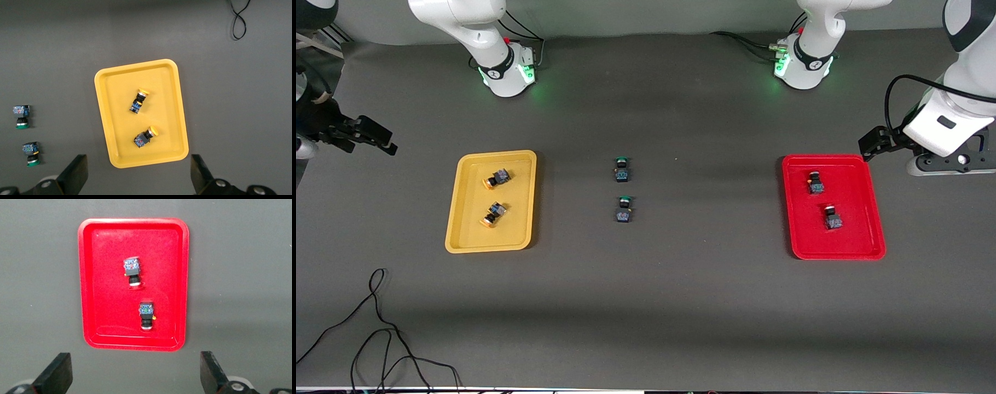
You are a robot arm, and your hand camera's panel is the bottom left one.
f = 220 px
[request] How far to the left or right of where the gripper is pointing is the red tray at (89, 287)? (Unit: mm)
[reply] For the red tray at (89, 287): 147 millimetres to the left.
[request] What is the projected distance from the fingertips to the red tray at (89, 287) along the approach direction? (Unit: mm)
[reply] Approximately 404 millimetres.
